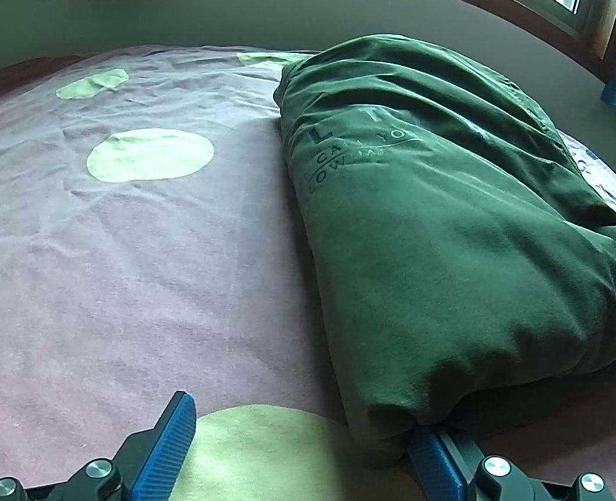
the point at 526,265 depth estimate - 10.6 centimetres
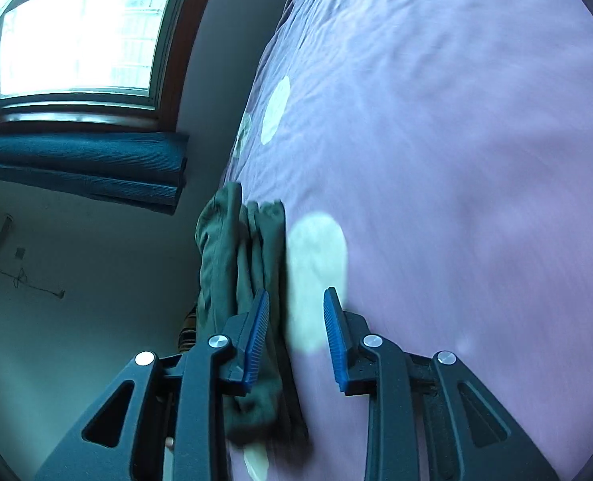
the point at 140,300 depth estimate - 114.7 centimetres
